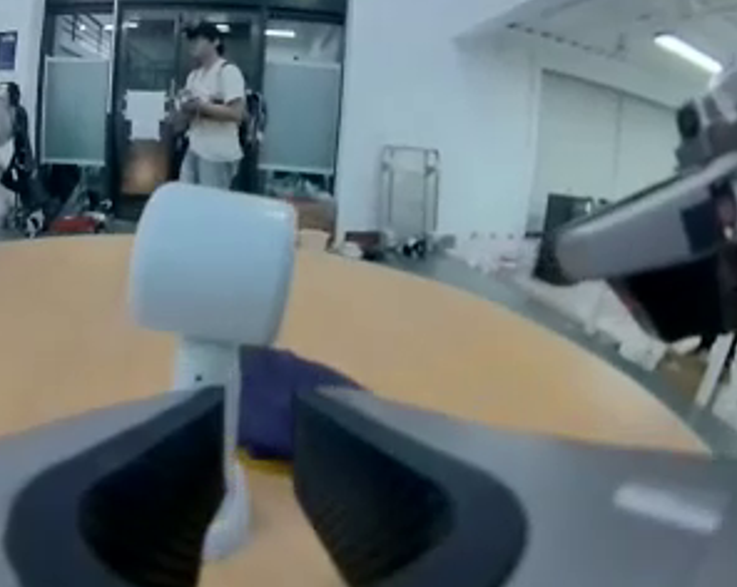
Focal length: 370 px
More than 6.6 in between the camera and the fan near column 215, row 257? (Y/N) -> N
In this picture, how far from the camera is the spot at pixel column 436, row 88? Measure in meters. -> 3.49 m
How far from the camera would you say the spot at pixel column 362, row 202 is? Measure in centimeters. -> 366 cm
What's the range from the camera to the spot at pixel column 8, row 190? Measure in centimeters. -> 221 cm
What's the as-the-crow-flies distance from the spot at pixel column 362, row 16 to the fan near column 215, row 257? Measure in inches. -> 153 in
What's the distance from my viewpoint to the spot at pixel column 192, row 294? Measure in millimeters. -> 118 mm
